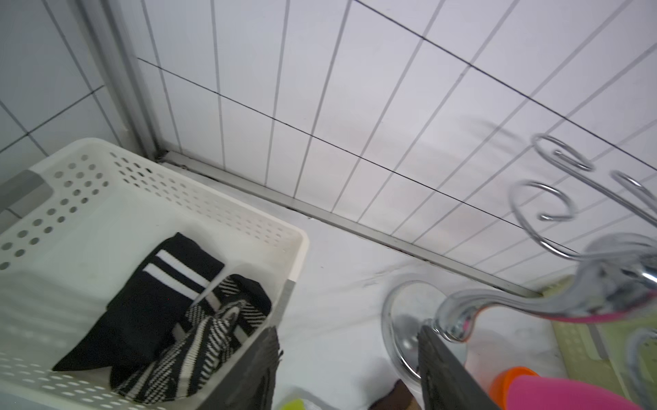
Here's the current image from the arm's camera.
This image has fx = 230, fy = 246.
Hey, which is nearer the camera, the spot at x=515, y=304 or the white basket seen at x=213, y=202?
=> The closer one is the spot at x=515, y=304.
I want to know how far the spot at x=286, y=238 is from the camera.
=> Its depth is about 33.0 cm.
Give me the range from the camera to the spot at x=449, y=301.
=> I'd say 31.8 cm.
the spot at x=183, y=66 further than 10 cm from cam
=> Yes.
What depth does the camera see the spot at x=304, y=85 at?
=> That's 29.3 cm.
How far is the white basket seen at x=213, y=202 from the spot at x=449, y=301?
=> Looks like 34.8 cm.
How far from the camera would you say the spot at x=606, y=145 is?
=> 27.5 cm or so.
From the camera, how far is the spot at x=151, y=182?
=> It's about 32.0 cm away.
